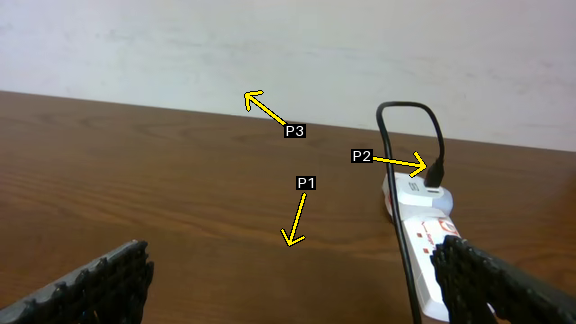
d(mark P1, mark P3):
37.4 centimetres
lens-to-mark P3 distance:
60.1 centimetres
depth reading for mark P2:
47.8 centimetres
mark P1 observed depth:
31.8 centimetres
